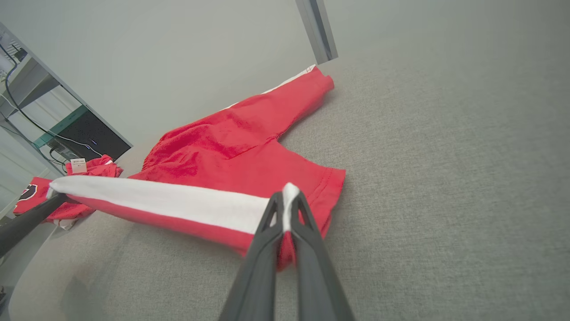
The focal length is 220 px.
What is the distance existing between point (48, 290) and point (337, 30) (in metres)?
0.754

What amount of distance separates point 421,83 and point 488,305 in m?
0.242

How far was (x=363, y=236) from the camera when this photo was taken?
0.550 feet

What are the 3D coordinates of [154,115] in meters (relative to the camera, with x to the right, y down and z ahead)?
(-0.495, -0.237, 0.826)

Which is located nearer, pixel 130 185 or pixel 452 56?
pixel 130 185

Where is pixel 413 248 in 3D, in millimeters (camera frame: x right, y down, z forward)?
(88, 48, 148)

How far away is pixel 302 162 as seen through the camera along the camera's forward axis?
23.4cm

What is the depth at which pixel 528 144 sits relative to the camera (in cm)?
15.4

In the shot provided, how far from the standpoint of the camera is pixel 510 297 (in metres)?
0.108

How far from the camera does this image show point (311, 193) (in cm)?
19.3

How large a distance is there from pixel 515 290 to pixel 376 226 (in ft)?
0.267

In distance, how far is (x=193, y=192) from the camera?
0.172 m

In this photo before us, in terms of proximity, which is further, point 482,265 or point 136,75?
point 136,75

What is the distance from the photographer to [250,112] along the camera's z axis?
0.318 metres

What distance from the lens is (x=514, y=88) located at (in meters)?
0.196

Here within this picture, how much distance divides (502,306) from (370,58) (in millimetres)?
356

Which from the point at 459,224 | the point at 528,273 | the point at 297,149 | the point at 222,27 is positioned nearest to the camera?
the point at 528,273

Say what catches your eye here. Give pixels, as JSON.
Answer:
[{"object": "leg hem", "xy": [289, 195]}]
